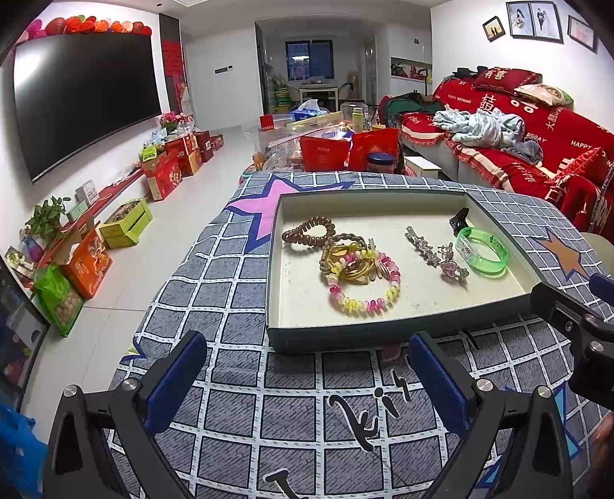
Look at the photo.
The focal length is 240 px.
Operator: The shallow grey tray seen at (346, 337) is how far from the camera? Use centimetres. Roughly is fine. Leave out the unit.
Robot: 17
Operator: Could you estimate how far the thin dark hairpin seen at (472, 340) is from the camera? Use centimetres. Roughly is fine. Leave out the unit.
Robot: 17
Operator: what depth is point (393, 337) at
Use centimetres. Roughly is fine. Leave out the unit.
Robot: 17
Operator: depth of point (169, 123)
Use centimetres. Roughly is fine. Leave out the unit.
Robot: 229
Operator: Is the cloth seen at (234, 387) or point (135, 291) the nearer one?
Robot: cloth seen at (234, 387)
Operator: Which sits closer to the camera, point (274, 104) or point (257, 110), in this frame?
Robot: point (257, 110)
Operator: How far is the shallow grey tray seen at (346, 337) to the cloth seen at (234, 387)? Use centimetres. Roughly is fine. Leave out the unit.
Robot: 9
Operator: i need the depth for point (429, 381)
Use centimetres. Roughly is fine. Leave out the unit.
Robot: 8
